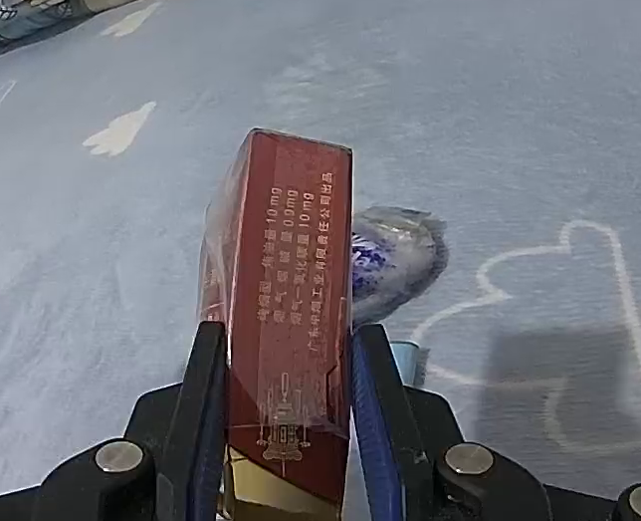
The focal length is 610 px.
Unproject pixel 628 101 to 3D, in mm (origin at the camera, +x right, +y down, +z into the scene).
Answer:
(195, -93, 340)

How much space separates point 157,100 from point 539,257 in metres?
0.41

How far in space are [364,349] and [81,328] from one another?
0.30 meters

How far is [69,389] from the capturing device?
33.5cm

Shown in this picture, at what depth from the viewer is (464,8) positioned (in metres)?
0.48

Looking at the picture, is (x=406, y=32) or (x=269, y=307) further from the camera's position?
(x=406, y=32)

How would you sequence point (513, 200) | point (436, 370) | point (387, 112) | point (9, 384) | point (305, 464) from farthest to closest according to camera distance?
point (387, 112) > point (9, 384) > point (513, 200) > point (436, 370) > point (305, 464)

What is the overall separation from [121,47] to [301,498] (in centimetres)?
70.9

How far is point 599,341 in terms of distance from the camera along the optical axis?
24.9cm

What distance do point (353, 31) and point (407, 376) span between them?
0.36 m

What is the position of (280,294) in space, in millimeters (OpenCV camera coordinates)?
(-8, 7, 119)

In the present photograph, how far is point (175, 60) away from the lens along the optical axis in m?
0.61

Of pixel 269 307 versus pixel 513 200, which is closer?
pixel 269 307

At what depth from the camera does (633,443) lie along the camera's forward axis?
0.21m

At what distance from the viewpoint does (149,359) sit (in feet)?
1.08

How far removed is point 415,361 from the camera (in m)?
0.28

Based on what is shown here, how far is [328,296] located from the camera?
12.1 centimetres

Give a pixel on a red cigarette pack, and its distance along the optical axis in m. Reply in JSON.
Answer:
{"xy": [288, 339], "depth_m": 0.117}
